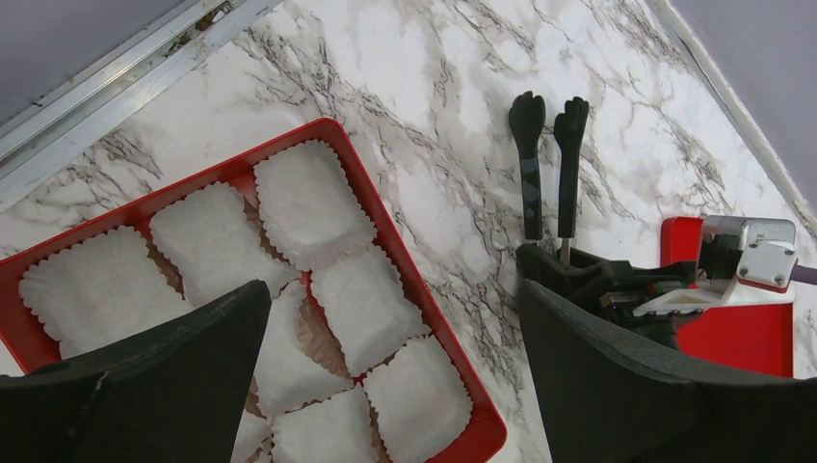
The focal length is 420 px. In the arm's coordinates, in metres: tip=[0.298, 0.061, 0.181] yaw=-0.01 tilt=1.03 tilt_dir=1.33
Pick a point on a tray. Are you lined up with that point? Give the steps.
Tray: pixel (35, 351)
Where the gripper would land if lowered vertically: (321, 287)
Gap right in the image ≈ -0.150 m
Gap up in the image ≈ -0.032 m
Image right, in the arm's axes = (cos(yaw), sin(yaw)) = (cos(-0.01), sin(-0.01)) = (1.000, -0.010)
Image up, in the arm's axes = (-sin(yaw), cos(yaw)) = (0.010, 1.000)
Move = gap right × image right + gap up × image up = -0.150 × (1.000, -0.010) + (-0.032) × (0.010, 1.000) = (-0.150, -0.030) m
Goal = tip + move = (0.298, 0.061) + (-0.150, -0.030) = (0.148, 0.031) m
Length of the move = √((-0.150)² + (-0.030)²) = 0.153 m
Lined up (within 0.02 m)? 0.153 ≥ 0.02, so no
